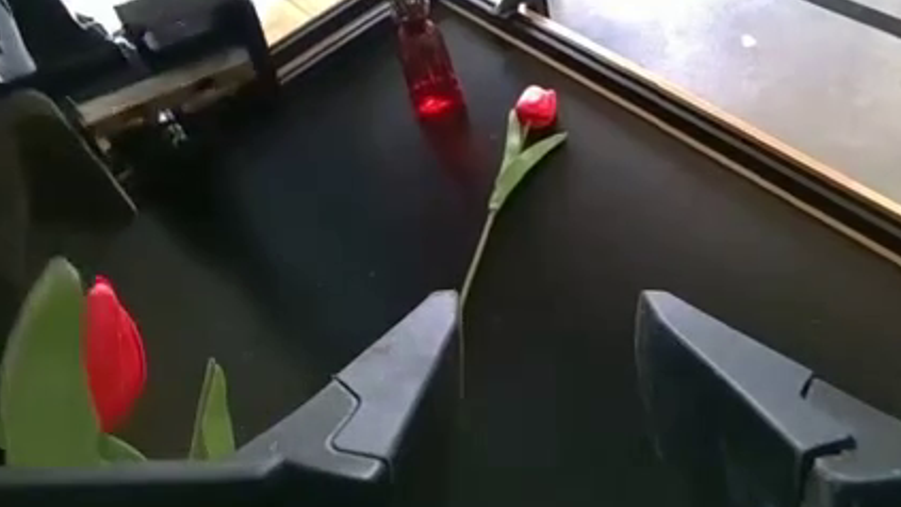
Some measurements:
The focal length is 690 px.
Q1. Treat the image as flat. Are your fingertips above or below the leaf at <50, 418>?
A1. Above

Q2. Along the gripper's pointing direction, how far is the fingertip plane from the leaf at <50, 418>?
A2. ~2.8 centimetres

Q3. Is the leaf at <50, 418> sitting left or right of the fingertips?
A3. Left

